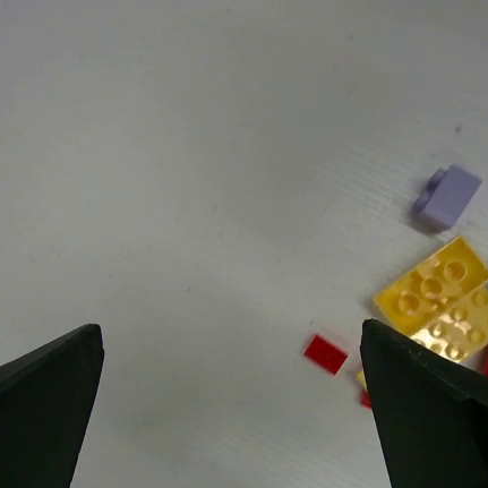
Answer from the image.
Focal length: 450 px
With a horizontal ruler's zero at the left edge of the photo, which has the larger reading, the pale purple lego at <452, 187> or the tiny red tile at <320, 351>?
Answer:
The pale purple lego.
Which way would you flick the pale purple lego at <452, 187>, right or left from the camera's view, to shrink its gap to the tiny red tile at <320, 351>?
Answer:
Left.
